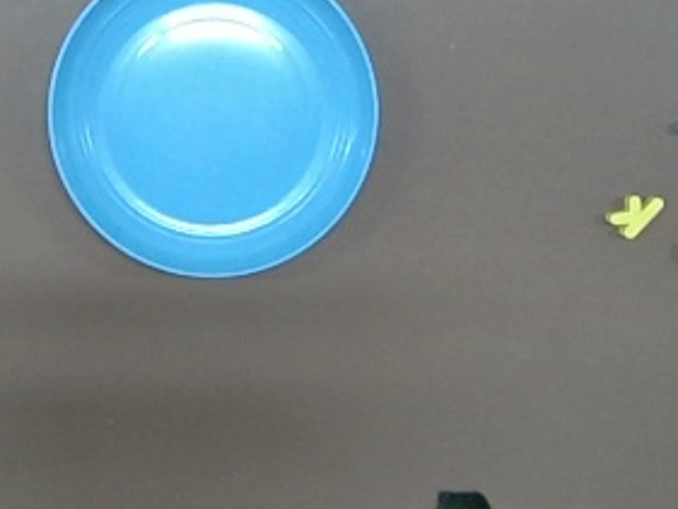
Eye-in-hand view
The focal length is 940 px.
Question: Measure the straight-line distance from the spot at (x=179, y=215) to the spot at (x=360, y=227). Answer in inches.
Answer: 4.6

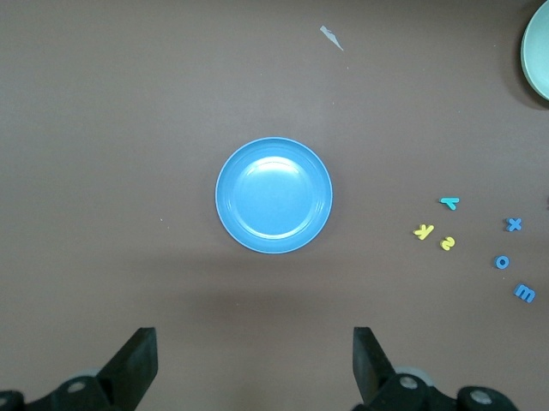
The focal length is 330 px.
Question: Measure the straight-line distance from the spot at (x=89, y=44) to the spot at (x=211, y=359). Answer in inches.
Answer: 23.0

